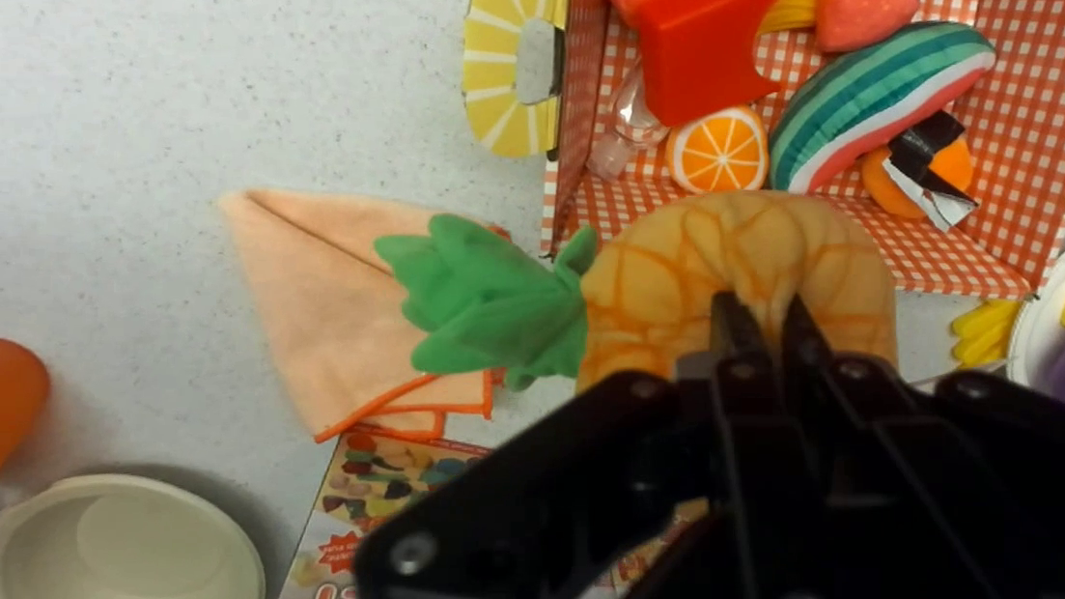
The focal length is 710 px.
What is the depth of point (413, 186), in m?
0.400
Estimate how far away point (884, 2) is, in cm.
34.6
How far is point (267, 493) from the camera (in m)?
0.454
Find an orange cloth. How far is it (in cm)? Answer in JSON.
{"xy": [328, 293], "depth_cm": 38.9}
